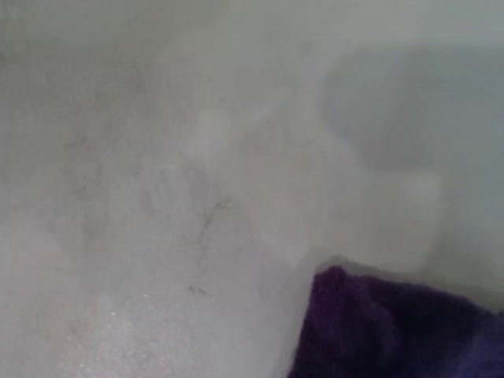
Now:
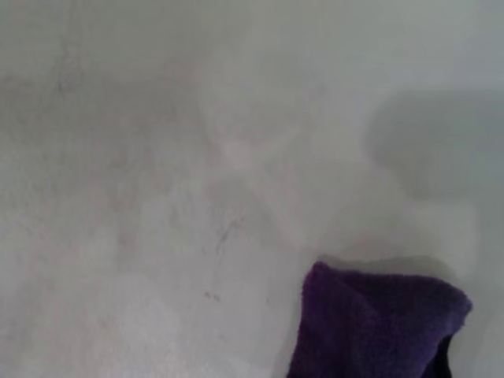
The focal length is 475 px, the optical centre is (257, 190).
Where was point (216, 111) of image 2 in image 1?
[189, 77]
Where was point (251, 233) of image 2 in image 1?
[238, 216]
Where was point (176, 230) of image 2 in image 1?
[151, 218]
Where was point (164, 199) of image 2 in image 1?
[135, 183]
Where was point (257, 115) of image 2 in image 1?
[237, 80]
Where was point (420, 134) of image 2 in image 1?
[420, 94]
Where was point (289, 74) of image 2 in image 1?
[271, 31]
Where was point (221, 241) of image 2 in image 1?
[204, 227]
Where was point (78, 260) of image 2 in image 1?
[36, 260]
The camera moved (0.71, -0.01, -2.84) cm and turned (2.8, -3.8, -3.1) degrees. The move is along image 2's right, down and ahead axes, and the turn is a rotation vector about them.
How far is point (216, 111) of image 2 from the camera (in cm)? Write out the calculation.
Same point in image 1: (189, 77)
Lens distortion: small
Without the rotation = (189, 77) rotated by (-2.8, 3.8, 3.1) degrees = (227, 99)
Shift in y = 99 − 111 = -12 px
Pixels from centre = 99 − 190 = -91 px
Depth = (focal length × move down − pixels from centre × move ahead) / shift = (475 × (-0.01) − (-91) × (-2.84)) / (-12) = (-4.75 − 258.44) / (-12) = -263.19 / (-12) = 21.9 cm
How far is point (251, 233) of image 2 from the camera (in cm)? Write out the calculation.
Same point in image 1: (238, 216)
Lens distortion: small
Without the rotation = (238, 216) rotated by (-2.8, 3.8, 3.1) degrees = (267, 239)
Shift in x = 267 − 251 = 16 px
Pixels from centre = 267 − 257 = 10 px
Depth = (focal length × move right − pixels from centre × move ahead) / shift = (475 × 0.71 − 10 × (-2.84)) / 16 = (337.25 − (-28.4)) / 16 = 365.65 / 16 = 22.9 cm
